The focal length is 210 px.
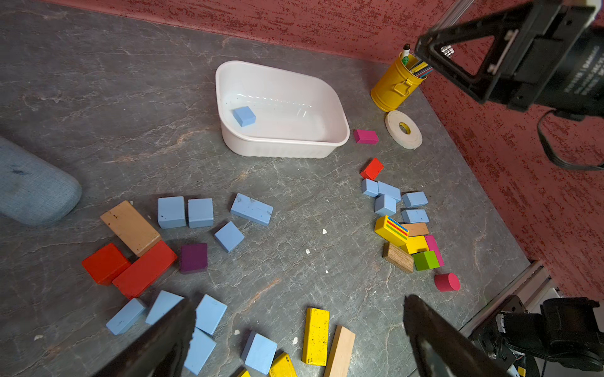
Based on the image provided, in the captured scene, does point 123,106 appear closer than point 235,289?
No

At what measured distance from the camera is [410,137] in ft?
1.972

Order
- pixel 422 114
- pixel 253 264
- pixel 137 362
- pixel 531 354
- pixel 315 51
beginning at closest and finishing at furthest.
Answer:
pixel 137 362 → pixel 253 264 → pixel 531 354 → pixel 315 51 → pixel 422 114

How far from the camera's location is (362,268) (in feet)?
1.233

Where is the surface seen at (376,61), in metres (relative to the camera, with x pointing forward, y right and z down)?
(0.766, 0.277, -0.425)

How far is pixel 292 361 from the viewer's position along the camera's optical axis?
0.910 ft

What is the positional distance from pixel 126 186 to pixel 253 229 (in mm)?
180

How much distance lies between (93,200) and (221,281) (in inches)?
7.37

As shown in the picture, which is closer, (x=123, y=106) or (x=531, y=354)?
(x=123, y=106)

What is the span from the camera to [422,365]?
82 millimetres

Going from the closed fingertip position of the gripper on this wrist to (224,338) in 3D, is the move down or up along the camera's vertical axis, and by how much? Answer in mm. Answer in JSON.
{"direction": "down", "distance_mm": 125}

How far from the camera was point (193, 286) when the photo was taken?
0.271 m

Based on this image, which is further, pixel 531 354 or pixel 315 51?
pixel 315 51

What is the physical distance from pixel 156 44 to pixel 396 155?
57.9cm

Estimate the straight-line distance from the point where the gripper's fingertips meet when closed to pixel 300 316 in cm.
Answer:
24.2

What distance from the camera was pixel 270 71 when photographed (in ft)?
1.339

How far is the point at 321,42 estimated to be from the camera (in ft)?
2.048

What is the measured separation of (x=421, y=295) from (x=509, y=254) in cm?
37.0

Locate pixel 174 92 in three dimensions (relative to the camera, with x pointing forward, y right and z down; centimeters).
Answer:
(37.8, -22.3, -15.7)

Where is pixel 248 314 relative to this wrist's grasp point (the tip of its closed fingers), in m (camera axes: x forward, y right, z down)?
(0.186, -0.067, 0.108)

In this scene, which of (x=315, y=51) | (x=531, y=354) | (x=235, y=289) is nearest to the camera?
(x=235, y=289)

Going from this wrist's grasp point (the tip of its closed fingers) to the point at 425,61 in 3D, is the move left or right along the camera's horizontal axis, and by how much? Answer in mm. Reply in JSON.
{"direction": "right", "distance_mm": 121}

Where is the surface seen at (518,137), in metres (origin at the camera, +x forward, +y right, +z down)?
(0.606, 0.627, -0.134)

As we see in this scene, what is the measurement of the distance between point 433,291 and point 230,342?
1.247 feet

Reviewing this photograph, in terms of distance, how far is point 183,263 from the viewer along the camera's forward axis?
252 mm

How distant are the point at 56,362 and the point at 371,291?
392 millimetres

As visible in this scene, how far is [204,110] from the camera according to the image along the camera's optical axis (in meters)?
0.388
